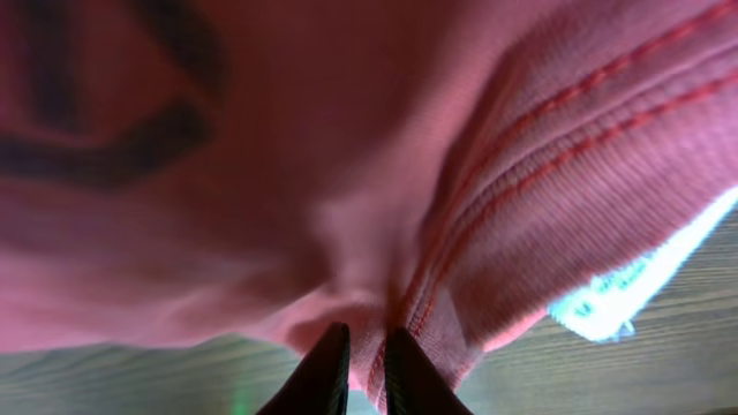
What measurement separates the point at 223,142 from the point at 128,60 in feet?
0.096

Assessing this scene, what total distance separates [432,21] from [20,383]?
0.260 meters

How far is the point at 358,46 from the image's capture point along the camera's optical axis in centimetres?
9.1

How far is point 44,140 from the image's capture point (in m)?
0.100

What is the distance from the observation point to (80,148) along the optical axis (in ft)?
0.339

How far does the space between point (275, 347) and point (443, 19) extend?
16.5 cm

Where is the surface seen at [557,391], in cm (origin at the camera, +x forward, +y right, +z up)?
(25.6, 12.9, -12.6)

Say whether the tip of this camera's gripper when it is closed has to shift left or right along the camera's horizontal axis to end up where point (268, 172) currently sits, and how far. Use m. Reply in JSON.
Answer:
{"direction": "left", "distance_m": 0.031}

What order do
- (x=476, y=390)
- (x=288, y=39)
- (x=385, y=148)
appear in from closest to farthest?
(x=288, y=39)
(x=385, y=148)
(x=476, y=390)

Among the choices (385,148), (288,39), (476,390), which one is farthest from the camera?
(476,390)

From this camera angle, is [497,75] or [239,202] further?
[239,202]

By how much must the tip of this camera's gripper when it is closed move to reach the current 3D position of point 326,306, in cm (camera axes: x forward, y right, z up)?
(6.7, -1.8, -0.9)

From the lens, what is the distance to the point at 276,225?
0.133 m

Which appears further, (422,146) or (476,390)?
(476,390)

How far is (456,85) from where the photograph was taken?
0.333 ft

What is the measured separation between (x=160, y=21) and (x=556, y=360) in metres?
0.249

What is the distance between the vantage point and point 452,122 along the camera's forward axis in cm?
11.0

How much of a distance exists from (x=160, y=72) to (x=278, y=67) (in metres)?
0.029

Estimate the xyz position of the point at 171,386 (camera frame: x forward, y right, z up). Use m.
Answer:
(0.209, -0.112, -0.100)

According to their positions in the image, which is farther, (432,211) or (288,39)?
(432,211)

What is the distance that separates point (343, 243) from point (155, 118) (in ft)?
0.243

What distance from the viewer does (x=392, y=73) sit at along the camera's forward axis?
0.097 metres

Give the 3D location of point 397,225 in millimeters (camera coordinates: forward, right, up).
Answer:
(136, 10, -6)

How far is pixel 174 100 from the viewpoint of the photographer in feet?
0.319

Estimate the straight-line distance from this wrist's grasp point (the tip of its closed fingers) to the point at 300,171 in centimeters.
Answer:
5.5

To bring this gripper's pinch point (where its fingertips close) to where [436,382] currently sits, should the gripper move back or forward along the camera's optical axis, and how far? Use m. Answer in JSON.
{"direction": "back", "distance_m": 0.032}

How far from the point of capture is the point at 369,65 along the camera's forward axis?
0.095 meters
